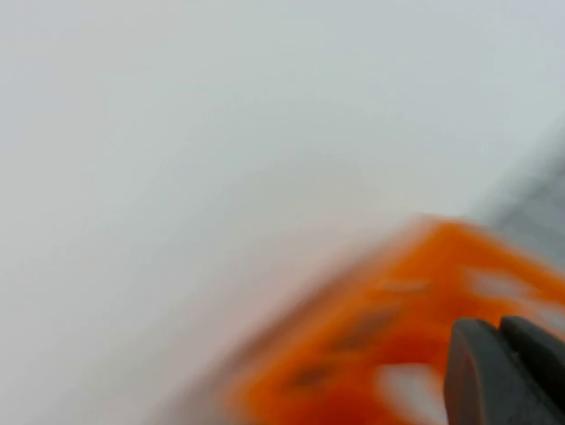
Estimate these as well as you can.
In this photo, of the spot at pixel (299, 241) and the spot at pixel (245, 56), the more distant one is the spot at pixel (299, 241).
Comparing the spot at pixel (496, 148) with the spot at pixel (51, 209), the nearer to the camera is the spot at pixel (51, 209).
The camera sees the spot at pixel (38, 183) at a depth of 247 millimetres.
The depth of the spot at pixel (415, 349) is 381 millimetres.
